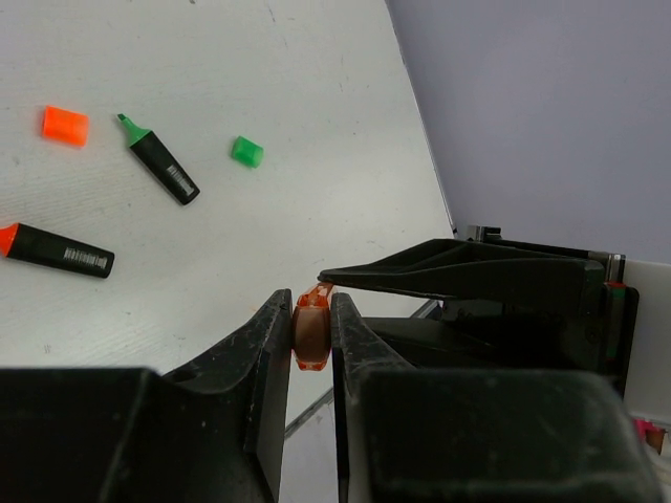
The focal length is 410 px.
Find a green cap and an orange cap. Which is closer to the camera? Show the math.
Green cap: pixel (247, 152), depth ≈ 46.1 cm
Orange cap: pixel (66, 126), depth ≈ 33.8 cm
Compare the depths: 33.8 < 46.1
Closer to the camera: orange cap
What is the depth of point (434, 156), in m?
0.81
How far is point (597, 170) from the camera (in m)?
0.65
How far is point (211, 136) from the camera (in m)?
0.44
